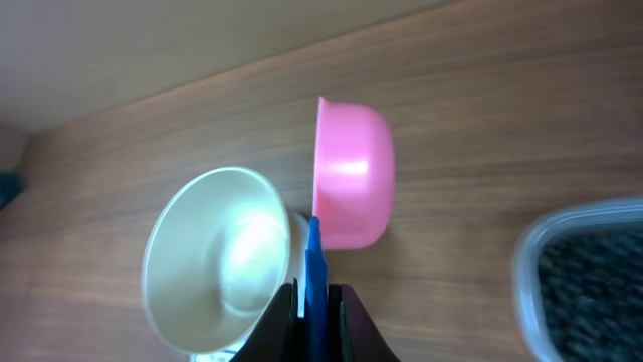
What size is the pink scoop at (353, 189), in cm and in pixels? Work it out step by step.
Physical span ≈ 6.3 cm
Opposite edges: (351, 249), (357, 105)
Apparent span = √((357 − 351)² + (249 − 105)²) = 144 px
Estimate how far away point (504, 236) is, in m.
0.288
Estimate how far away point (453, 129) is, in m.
0.343
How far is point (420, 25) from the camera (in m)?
0.409
